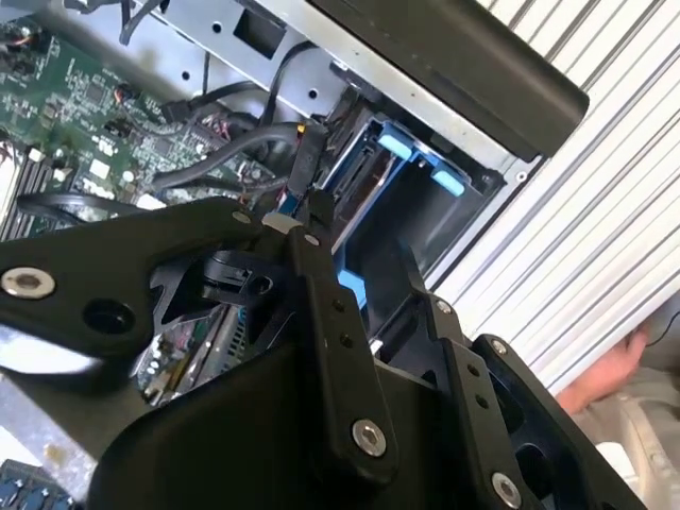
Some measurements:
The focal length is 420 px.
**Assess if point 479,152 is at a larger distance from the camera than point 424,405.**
Yes

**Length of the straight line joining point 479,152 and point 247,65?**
5.4 inches

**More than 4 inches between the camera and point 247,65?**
Yes

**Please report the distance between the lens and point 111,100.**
12.3 inches

